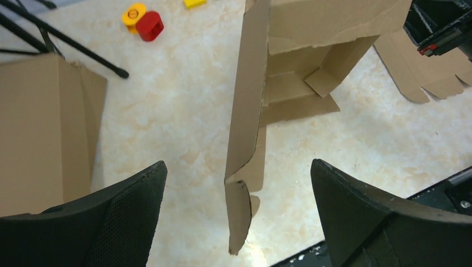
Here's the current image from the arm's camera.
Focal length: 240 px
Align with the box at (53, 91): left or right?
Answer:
left
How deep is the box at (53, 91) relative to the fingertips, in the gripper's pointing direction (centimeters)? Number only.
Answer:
20.7
